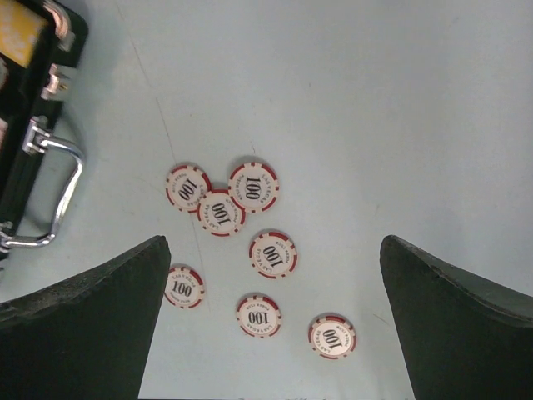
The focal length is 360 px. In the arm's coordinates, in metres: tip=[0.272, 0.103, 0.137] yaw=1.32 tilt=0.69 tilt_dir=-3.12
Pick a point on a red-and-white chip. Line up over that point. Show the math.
Red-and-white chip: at (252, 185)
Going straight down, the gripper lands at: (313, 184)
Error right in the picture ≈ -0.047 m
Error up in the picture ≈ -0.001 m
Picture right, in the arm's axes = (cos(yaw), sin(yaw)) = (cos(1.32), sin(1.32)) = (0.248, 0.969)
Picture up, in the arm's axes = (-sin(yaw), cos(yaw)) = (-0.969, 0.248)
Move = error right · picture right + error up · picture up = -0.047 · (0.248, 0.969) + (-0.001) · (-0.969, 0.248) = (-0.011, -0.046) m
Goal = tip + move = (0.272, 0.103) + (-0.011, -0.046) = (0.261, 0.057) m
Length of the move = √((-0.011)² + (-0.046)²) = 0.047 m
Lined up before the move (within 0.02 m)? 0.047 ≥ 0.02, so no
